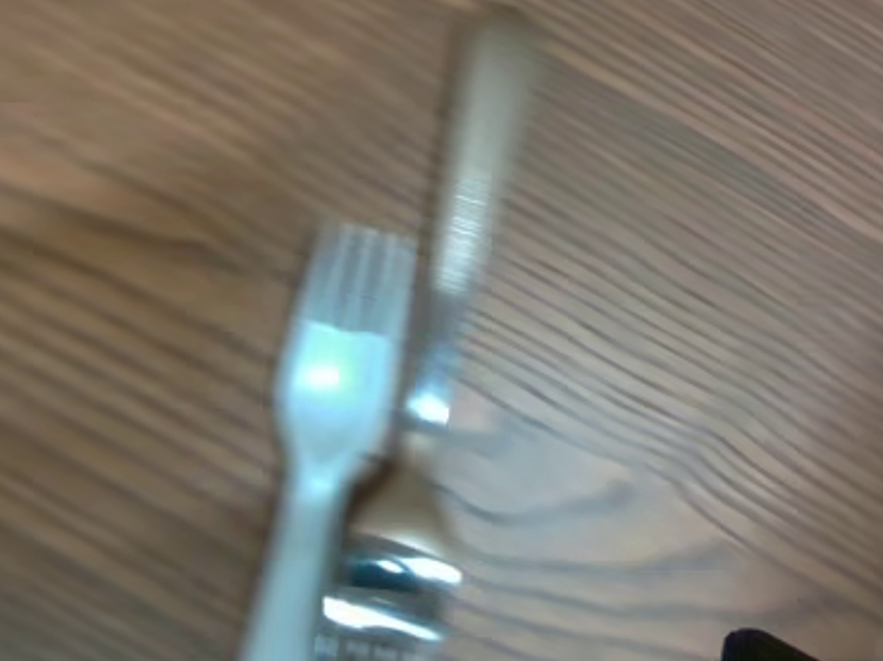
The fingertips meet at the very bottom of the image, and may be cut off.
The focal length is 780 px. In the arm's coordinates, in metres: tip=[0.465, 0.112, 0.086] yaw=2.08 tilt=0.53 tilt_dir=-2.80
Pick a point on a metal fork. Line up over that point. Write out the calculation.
Metal fork: at (383, 631)
Going straight down, the gripper lands at: (300, 546)
Offset right in the picture ≈ 0.020 m
Offset up in the picture ≈ -0.022 m
Picture right, in the arm's axes = (cos(yaw), sin(yaw)) = (cos(2.08), sin(2.08)) = (-0.487, 0.873)
Picture up, in the arm's axes = (-sin(yaw), cos(yaw)) = (-0.873, -0.487)
Move = offset right × picture right + offset up × picture up = 0.020 × (-0.487, 0.873) + (-0.022) × (-0.873, -0.487) = (0.009, 0.028) m
Target = tip + move = (0.465, 0.112) + (0.009, 0.028) = (0.474, 0.140) m
Distance to move = √(0.009² + 0.028²) = 0.029 m
Lined up before moving (within 0.02 m)? 0.029 ≥ 0.02, so no
